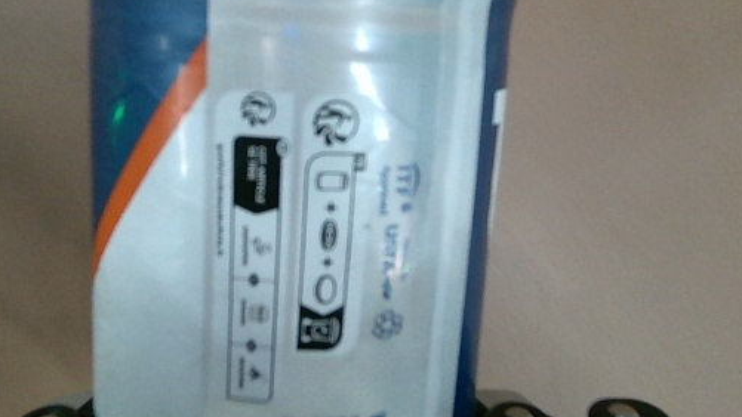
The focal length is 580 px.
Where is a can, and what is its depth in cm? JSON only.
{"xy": [299, 70], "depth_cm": 9.0}
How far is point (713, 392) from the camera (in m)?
0.322
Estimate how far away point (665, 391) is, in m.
0.320
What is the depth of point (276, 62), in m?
0.090
